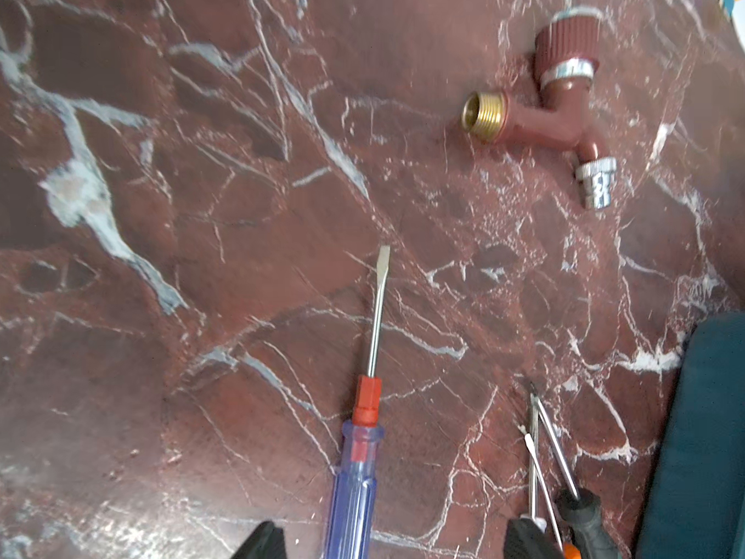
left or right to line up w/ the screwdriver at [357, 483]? Left.
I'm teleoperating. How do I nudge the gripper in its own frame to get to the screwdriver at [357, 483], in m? 0.018 m left, 0.054 m down, 0.063 m forward.
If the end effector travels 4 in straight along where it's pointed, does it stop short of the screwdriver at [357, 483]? no
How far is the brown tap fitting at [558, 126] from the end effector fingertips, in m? 0.229 m.
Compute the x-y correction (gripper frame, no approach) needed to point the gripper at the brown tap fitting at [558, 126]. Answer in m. 0.099 m right, 0.088 m up.
